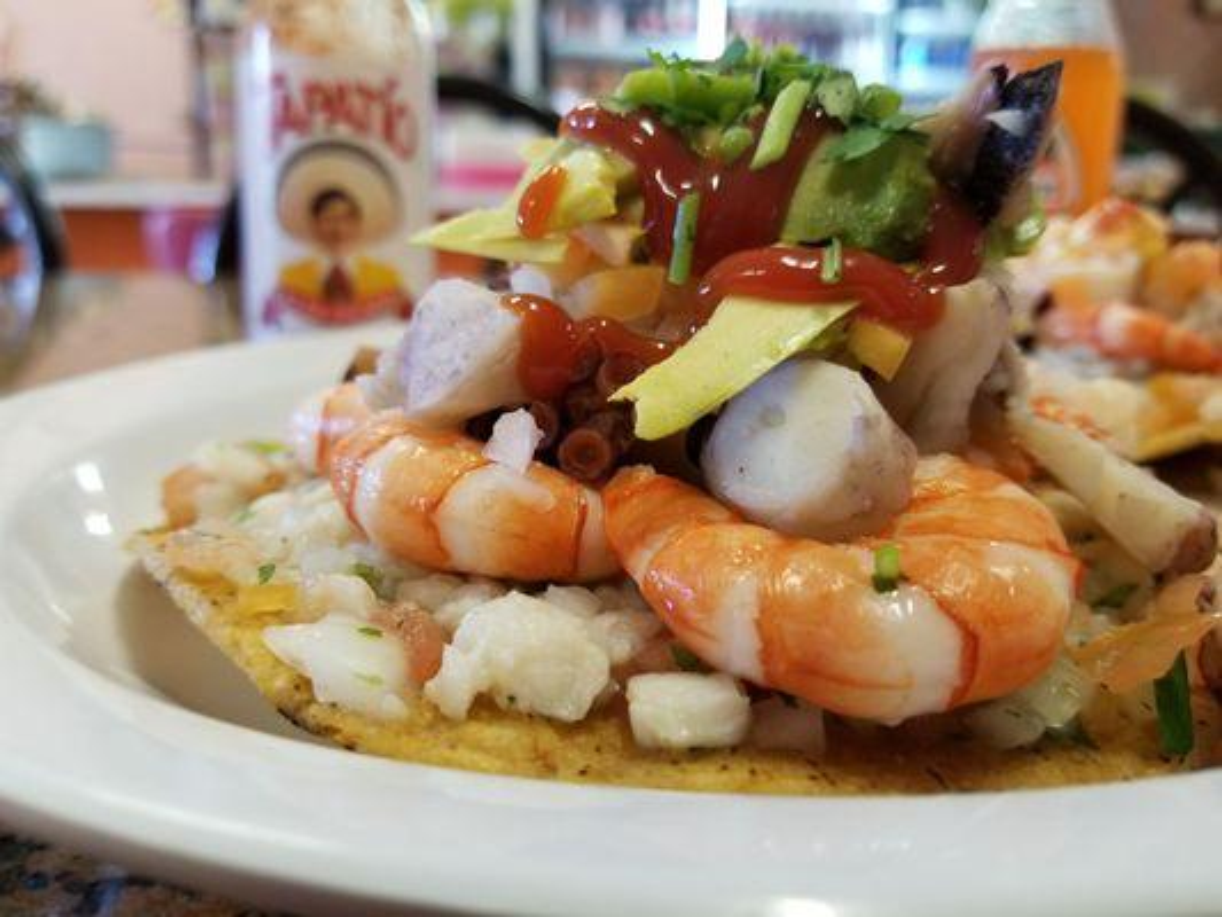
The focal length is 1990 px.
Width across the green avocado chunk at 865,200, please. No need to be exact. 2 cm
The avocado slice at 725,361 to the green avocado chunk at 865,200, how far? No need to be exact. 3 cm
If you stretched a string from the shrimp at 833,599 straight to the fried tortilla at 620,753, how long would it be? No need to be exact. 3 cm
